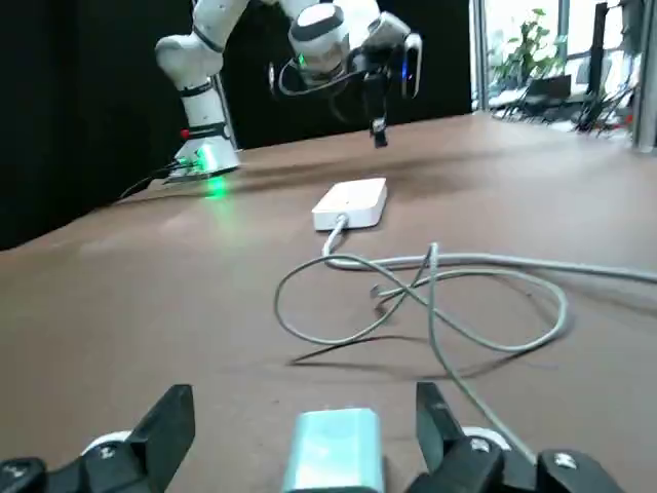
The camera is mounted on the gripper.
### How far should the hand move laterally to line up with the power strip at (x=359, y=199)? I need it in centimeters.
In the left-right direction, the power strip at (x=359, y=199) is displaced from the claw by 4.8 cm to the right.

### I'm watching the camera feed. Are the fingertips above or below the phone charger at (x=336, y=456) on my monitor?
In the image, the fingertips are above the phone charger at (x=336, y=456).

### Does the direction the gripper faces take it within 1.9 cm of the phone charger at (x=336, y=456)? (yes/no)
no

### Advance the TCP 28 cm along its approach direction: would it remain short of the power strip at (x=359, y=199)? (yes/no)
yes

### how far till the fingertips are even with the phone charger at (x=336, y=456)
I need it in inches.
The remaining forward travel before the fingers are even with the phone charger at (x=336, y=456) is 0.4 in.

